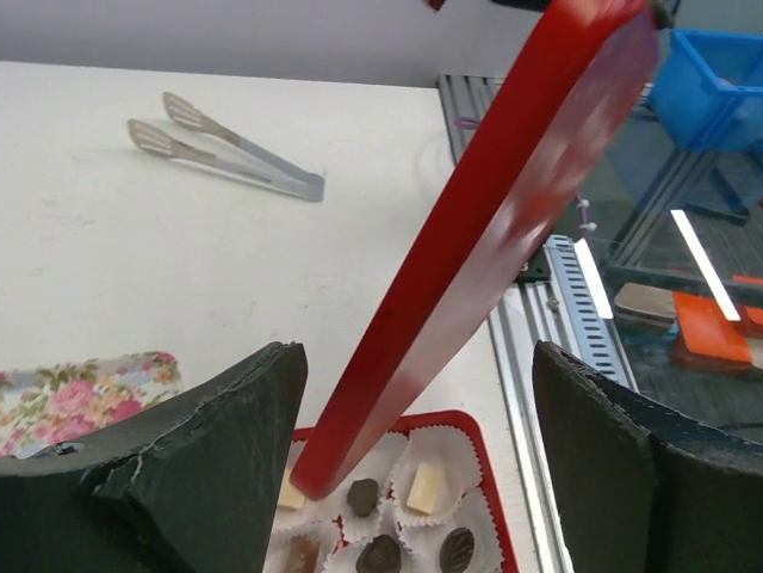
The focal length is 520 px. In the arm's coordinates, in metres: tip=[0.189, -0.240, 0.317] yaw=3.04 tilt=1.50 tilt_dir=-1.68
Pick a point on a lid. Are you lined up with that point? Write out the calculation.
Lid: at (570, 92)
Spot straight below the gripper: (415, 356)
Error right in the picture ≈ 0.026 m
Error up in the picture ≈ 0.027 m
Picture right, in the arm's axes = (cos(yaw), sin(yaw)) = (cos(3.04), sin(3.04)) = (-0.995, 0.101)
Picture up, in the arm's axes = (-sin(yaw), cos(yaw)) = (-0.101, -0.995)
Move = error right * picture right + error up * picture up = 0.026 * (-0.995, 0.101) + 0.027 * (-0.101, -0.995) = (-0.029, -0.024) m
Goal = tip + move = (0.189, -0.240) + (-0.029, -0.024) = (0.160, -0.264) m
Length of the move = sqrt((-0.029)^2 + (-0.024)^2) = 0.038 m
Lined up (within 0.02 m)? 0.038 >= 0.02, so no
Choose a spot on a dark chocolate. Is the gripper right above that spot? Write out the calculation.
Dark chocolate: at (363, 494)
Spot straight below the gripper: (415, 356)
Error right in the picture ≈ -0.011 m
Error up in the picture ≈ 0.036 m, after correcting for the viewing angle (in raw pixels, the point is below the landing spot)
Picture right, in the arm's axes = (cos(yaw), sin(yaw)) = (cos(3.04), sin(3.04)) = (-0.995, 0.101)
Picture up, in the arm's axes = (-sin(yaw), cos(yaw)) = (-0.101, -0.995)
Move = error right * picture right + error up * picture up = -0.011 * (-0.995, 0.101) + 0.036 * (-0.101, -0.995) = (0.007, -0.037) m
Goal = tip + move = (0.189, -0.240) + (0.007, -0.037) = (0.196, -0.277) m
Length of the move = sqrt(0.007^2 + (-0.037)^2) = 0.038 m
Lined up (within 0.02 m)? 0.038 >= 0.02, so no
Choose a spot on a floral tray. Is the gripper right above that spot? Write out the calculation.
Floral tray: at (1, 414)
Spot straight below the gripper: (415, 356)
Error right in the picture ≈ -0.305 m
Error up in the picture ≈ 0.086 m, after correcting for the viewing angle (in raw pixels, the point is below the landing spot)
Picture right, in the arm's axes = (cos(yaw), sin(yaw)) = (cos(3.04), sin(3.04)) = (-0.995, 0.101)
Picture up, in the arm's axes = (-sin(yaw), cos(yaw)) = (-0.101, -0.995)
Move = error right * picture right + error up * picture up = -0.305 * (-0.995, 0.101) + 0.086 * (-0.101, -0.995) = (0.295, -0.116) m
Goal = tip + move = (0.189, -0.240) + (0.295, -0.116) = (0.484, -0.356) m
Length of the move = sqrt(0.295^2 + (-0.116)^2) = 0.317 m
Lined up (within 0.02 m)? 0.317 >= 0.02, so no
